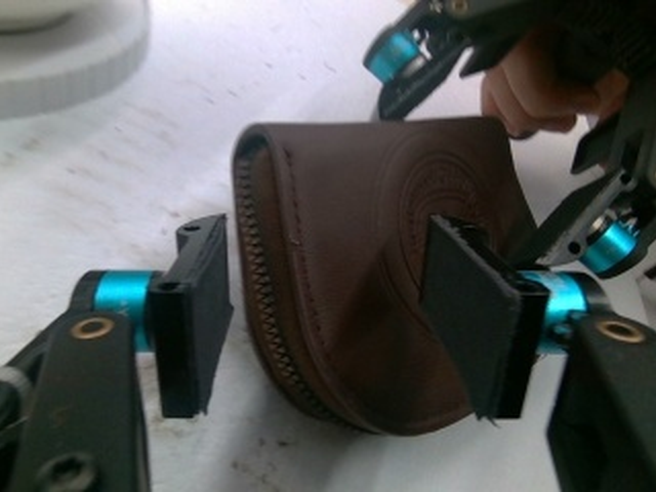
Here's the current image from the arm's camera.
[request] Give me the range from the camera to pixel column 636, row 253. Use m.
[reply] 0.142
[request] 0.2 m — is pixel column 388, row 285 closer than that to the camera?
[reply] Yes
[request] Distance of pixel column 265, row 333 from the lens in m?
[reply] 0.104
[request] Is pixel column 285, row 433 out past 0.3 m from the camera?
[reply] No
